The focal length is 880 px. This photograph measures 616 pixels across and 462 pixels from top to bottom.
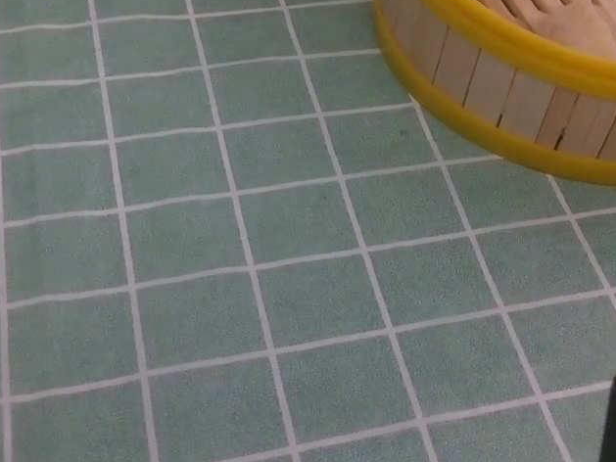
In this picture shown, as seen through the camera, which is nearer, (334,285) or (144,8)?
(334,285)

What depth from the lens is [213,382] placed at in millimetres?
332

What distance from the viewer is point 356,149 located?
1.333 ft

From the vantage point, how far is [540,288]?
366 mm

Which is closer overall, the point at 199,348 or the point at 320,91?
the point at 199,348

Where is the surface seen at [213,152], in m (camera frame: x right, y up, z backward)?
(-0.042, 0.036, -0.400)

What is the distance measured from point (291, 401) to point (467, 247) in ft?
0.344

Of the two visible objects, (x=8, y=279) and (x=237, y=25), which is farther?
(x=237, y=25)

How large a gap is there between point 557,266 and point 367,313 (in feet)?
0.283

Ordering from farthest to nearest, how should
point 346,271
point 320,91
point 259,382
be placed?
point 320,91 > point 346,271 > point 259,382

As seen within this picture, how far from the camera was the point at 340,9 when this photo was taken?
1.525 feet

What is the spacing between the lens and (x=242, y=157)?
399 mm

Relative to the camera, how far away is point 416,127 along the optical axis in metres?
0.417

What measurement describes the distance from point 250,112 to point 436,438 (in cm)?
17.8

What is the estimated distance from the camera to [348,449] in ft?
1.048

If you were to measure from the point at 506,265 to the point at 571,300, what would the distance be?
30 millimetres

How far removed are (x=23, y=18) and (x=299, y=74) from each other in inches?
5.57

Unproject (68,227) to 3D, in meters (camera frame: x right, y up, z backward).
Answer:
(-0.100, 0.001, -0.370)

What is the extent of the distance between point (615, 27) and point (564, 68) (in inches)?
3.52

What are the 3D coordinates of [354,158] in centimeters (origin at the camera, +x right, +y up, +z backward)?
(2.1, 3.3, -40.3)

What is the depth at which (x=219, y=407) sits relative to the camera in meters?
0.326

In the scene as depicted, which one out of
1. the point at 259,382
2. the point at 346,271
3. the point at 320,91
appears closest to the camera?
the point at 259,382

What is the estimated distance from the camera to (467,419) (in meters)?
0.329
